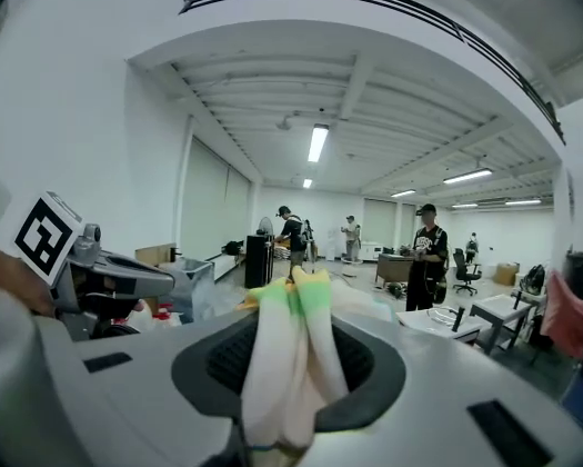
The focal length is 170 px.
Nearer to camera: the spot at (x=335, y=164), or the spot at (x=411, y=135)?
Going with the spot at (x=411, y=135).
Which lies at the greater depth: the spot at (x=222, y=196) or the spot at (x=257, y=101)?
The spot at (x=222, y=196) is more distant.
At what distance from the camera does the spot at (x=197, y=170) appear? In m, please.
Maybe 2.52 metres.
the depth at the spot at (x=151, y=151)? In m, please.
1.35 metres from the camera.
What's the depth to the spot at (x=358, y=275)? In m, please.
The depth is 4.77 metres.
